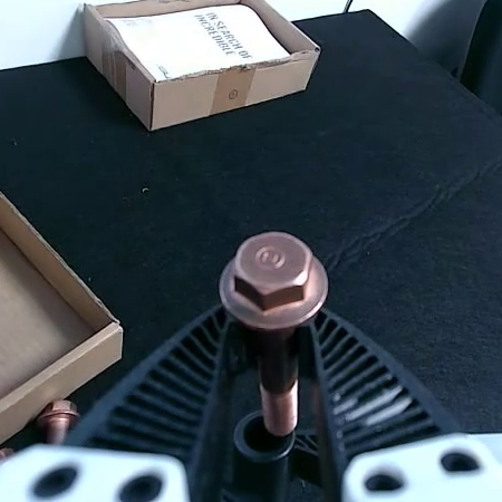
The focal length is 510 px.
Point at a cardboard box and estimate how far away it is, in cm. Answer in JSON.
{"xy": [198, 95], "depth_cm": 43.8}
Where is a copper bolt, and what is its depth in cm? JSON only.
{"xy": [58, 417], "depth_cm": 26.9}
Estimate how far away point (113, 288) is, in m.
0.329
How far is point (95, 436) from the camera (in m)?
0.079
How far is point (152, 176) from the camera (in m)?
0.401
